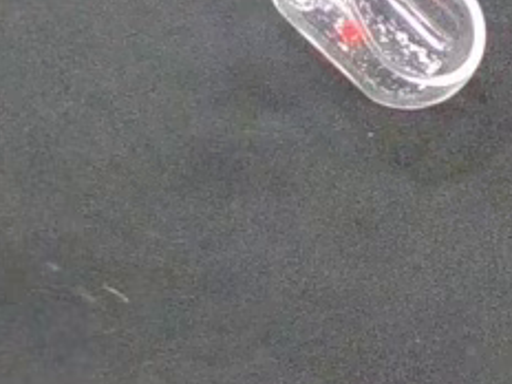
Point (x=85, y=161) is 0.0cm above the work surface.
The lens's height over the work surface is 24.8cm.
